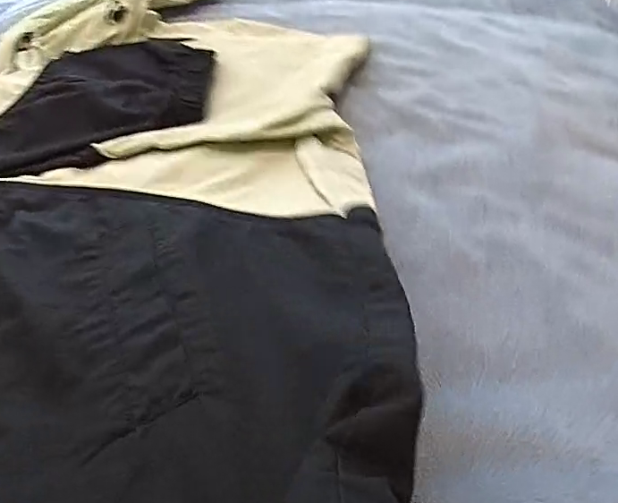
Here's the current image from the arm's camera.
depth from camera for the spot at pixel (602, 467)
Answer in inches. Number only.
6.9
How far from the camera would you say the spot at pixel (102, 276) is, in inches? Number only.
10.3
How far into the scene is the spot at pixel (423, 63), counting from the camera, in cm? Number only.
48.6
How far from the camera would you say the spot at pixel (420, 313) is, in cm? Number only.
24.6
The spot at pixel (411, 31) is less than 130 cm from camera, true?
Yes.
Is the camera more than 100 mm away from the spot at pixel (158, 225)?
Yes.
